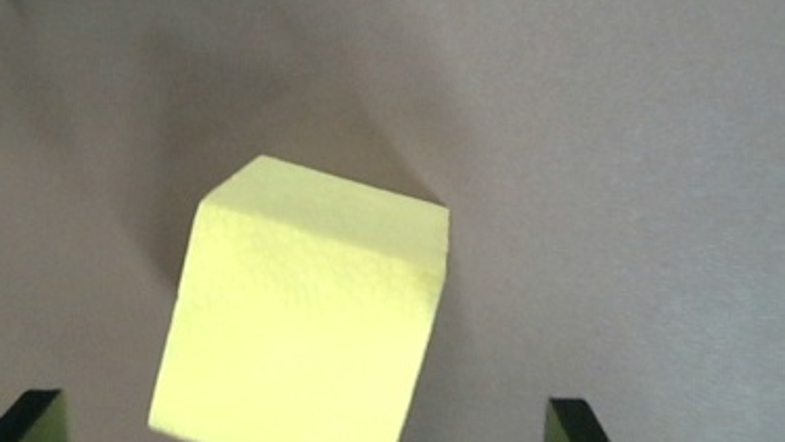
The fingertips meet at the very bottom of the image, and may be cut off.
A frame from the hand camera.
Q1. What vertical jog, in the end effector's frame, puts the fingertips in line with the yellow-green block, in mm? A rough figure will do. Write numbers in words.
A1. Up by twenty-seven millimetres.

Q2. How far in front of the end effector tip, along its axis, is the yellow-green block, in mm? A rough figure will do. Write numbers in words.
A2. Twenty-two millimetres.

